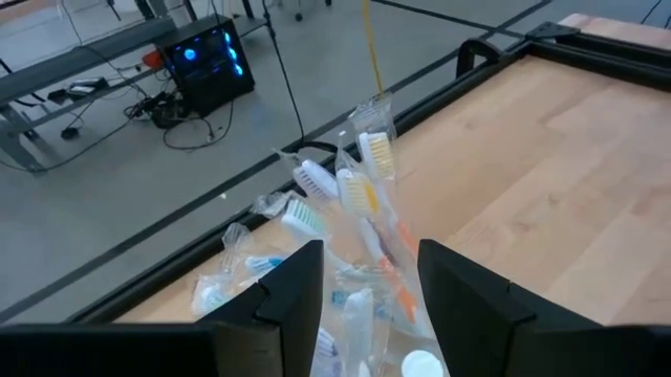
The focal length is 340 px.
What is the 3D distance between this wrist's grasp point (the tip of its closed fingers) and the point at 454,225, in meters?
0.269

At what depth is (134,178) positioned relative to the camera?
6.273 ft

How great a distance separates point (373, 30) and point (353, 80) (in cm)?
76.2

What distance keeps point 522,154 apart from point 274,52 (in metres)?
2.689

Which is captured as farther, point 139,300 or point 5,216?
point 5,216

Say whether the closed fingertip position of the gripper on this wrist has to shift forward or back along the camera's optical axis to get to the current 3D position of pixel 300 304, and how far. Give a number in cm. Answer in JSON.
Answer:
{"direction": "back", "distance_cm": 3.8}

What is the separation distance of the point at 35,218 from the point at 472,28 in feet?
9.969

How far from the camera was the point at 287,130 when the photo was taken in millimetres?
1981

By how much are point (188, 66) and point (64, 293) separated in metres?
1.394

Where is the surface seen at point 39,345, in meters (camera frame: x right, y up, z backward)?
(-0.032, -0.016, -0.036)

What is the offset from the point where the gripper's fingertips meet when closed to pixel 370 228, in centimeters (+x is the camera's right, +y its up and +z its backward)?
(0.7, -0.1, -7.4)

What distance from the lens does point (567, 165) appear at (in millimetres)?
384

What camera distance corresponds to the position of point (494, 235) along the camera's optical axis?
0.339 m

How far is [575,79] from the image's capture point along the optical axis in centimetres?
49.1

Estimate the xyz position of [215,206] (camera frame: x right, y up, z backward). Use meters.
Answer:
(-0.593, -0.072, -1.639)

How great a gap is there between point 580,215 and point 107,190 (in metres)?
2.172

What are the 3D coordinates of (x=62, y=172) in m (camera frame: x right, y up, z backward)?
(-1.703, 0.121, -2.074)

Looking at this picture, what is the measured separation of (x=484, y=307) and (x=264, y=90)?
2461mm

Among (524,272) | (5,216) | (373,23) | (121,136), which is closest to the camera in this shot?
(524,272)

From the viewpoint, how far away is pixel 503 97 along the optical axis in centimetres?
48.7

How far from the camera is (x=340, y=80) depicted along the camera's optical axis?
2.282 metres

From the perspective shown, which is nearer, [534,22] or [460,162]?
[460,162]

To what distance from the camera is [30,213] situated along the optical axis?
1.849 m

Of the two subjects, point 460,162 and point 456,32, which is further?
point 456,32

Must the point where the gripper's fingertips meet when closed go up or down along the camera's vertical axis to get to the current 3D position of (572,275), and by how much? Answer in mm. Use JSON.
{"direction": "down", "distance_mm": 55}

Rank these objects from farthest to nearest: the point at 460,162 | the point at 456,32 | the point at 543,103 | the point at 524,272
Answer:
the point at 456,32 → the point at 543,103 → the point at 460,162 → the point at 524,272

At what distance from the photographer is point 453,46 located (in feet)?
7.722
